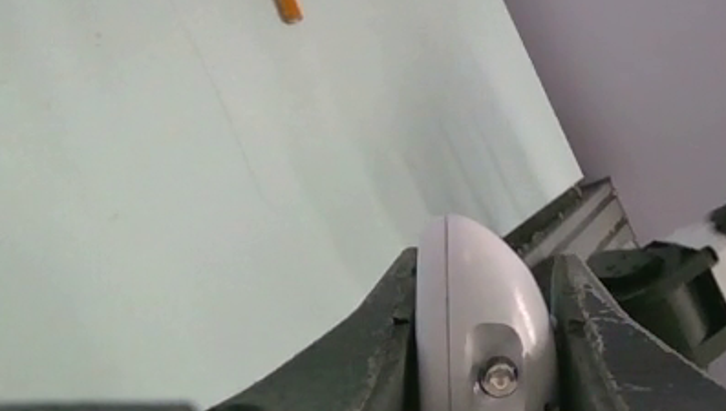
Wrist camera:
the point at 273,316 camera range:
40.7 centimetres
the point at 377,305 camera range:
11.9 centimetres
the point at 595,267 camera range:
49.3 centimetres
